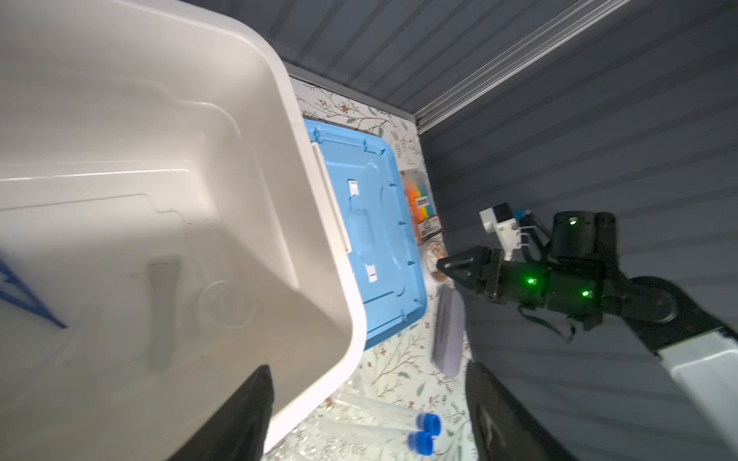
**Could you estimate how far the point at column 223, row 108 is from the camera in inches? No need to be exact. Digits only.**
9

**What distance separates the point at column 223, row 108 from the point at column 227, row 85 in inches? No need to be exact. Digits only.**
1

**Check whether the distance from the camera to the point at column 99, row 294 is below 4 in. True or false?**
false

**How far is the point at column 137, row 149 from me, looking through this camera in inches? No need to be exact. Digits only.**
9

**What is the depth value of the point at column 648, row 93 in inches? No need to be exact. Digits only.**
16

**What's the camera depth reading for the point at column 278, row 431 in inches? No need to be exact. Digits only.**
5

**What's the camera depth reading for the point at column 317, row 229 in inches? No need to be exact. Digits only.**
7

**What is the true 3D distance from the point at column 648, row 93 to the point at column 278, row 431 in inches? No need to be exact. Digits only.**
26

